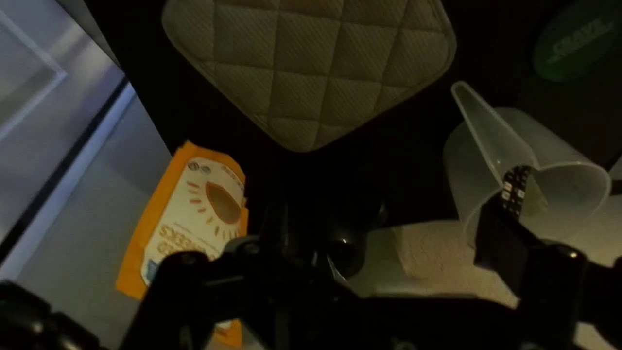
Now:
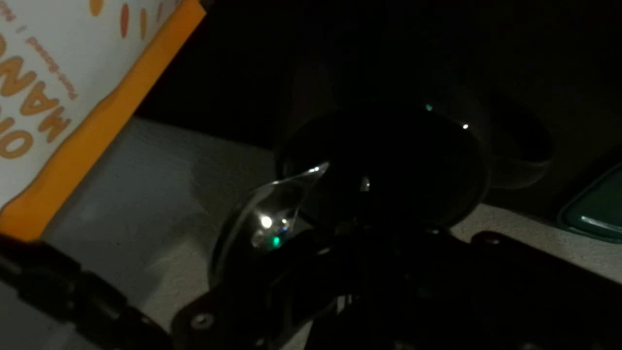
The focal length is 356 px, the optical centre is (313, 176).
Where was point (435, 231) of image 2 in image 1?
on the gripper
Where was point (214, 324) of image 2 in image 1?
on the gripper
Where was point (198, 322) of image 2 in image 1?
on the gripper
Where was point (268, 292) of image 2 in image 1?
on the gripper
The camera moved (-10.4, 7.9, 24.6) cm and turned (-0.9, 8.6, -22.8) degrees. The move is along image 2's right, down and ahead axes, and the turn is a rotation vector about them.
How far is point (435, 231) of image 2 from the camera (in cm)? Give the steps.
In image 1: it moves with the camera, so can't triangulate
Depth by eye ≈ 12.7 cm
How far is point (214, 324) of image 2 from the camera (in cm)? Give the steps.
In image 1: it moves with the camera, so can't triangulate
Depth by eye ≈ 8.3 cm
